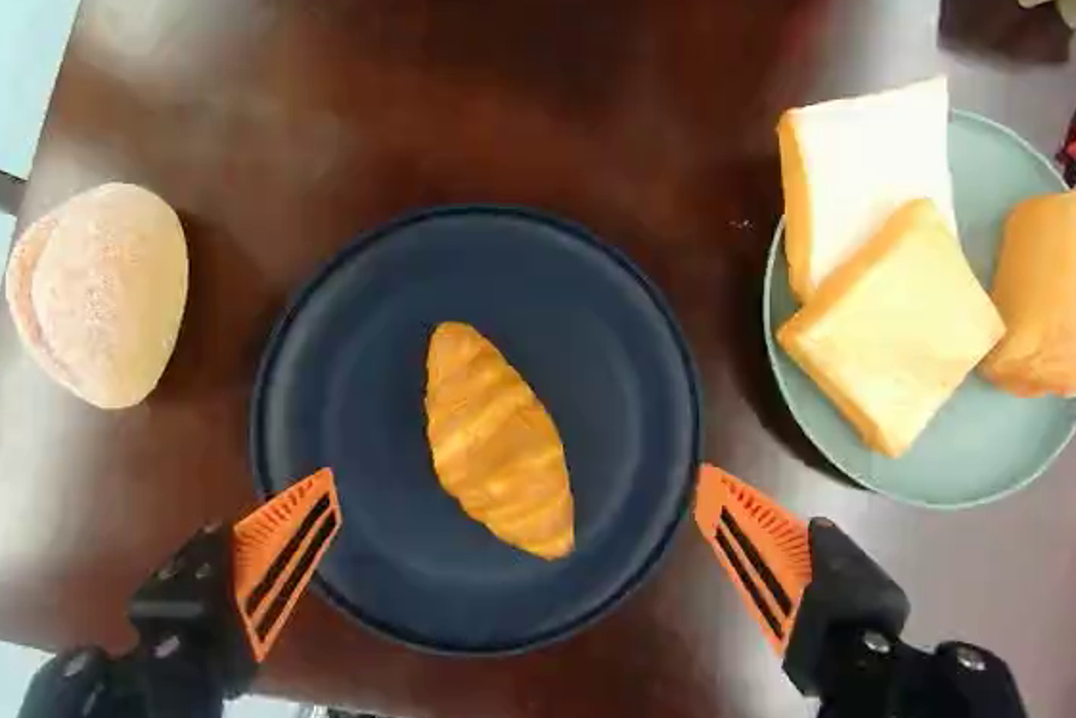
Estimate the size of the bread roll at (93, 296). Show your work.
Actual size ≈ 10.5 cm
Opposite edges: (70, 390), (122, 184)
Apparent size = √((122 - 70)² + (390 - 184)²) = 212 px
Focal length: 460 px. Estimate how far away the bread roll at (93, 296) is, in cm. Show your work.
Depth = focal length · actual size / apparent size = 460 · 10.5 / 212 = 22.8 cm
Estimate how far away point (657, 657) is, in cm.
28.8
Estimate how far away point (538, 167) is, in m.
0.280
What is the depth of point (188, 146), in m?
0.260
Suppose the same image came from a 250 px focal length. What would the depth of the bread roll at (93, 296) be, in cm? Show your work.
Depth = focal length · actual size / apparent size = 250 · 10.5 / 212 = 12.4 cm
